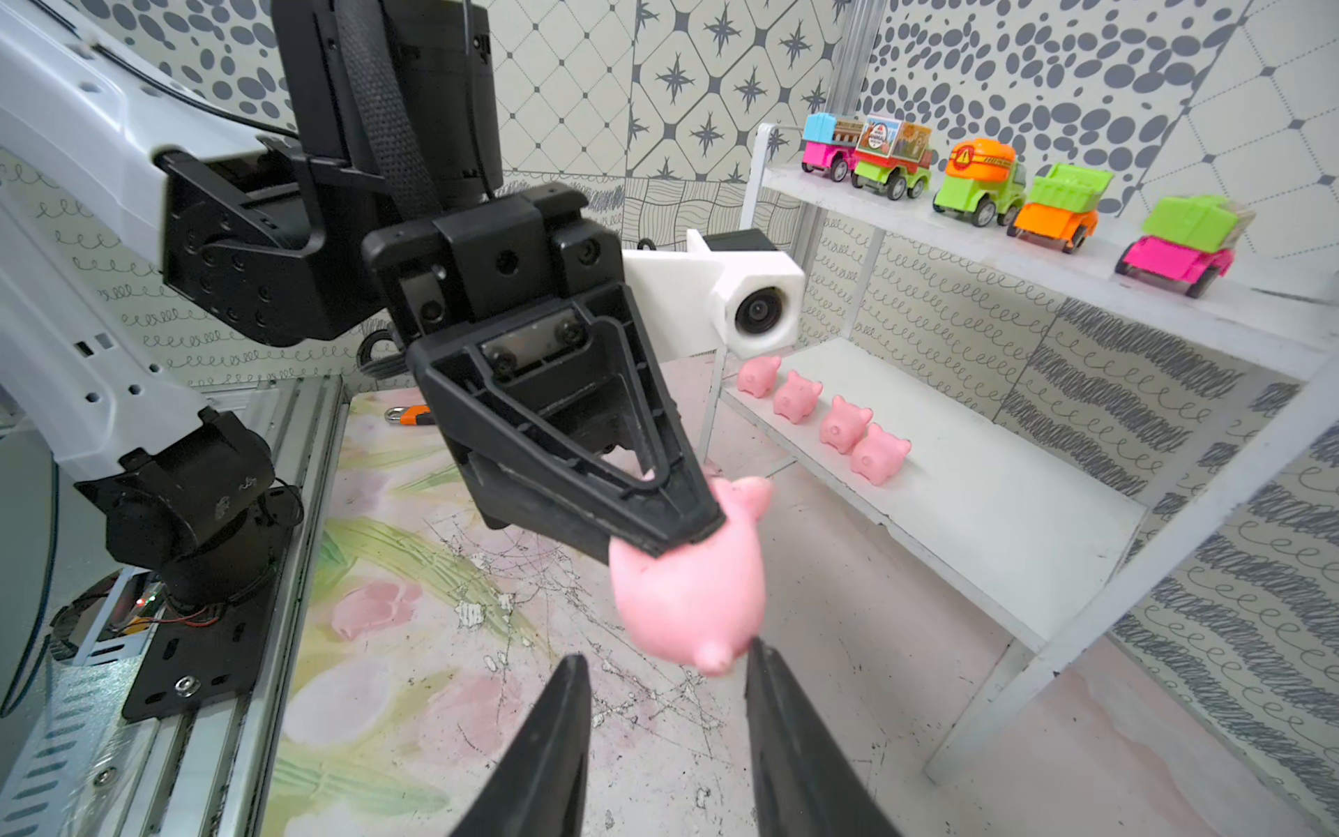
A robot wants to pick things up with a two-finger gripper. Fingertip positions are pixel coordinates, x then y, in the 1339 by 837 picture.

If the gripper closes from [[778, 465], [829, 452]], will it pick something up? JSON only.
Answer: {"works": false, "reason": "misses"}

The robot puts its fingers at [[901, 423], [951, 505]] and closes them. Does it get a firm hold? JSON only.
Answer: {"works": false, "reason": "misses"}

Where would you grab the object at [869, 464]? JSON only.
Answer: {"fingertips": [[805, 428], [907, 487]]}

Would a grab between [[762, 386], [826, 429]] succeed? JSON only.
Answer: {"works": false, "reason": "blocked"}

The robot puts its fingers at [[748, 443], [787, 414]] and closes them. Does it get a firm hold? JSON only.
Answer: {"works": false, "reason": "finger_hits_object"}

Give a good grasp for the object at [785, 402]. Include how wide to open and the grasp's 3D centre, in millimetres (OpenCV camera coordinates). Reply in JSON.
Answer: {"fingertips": [[759, 414], [824, 400]], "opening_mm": 70, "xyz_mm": [111, -3, 402]}

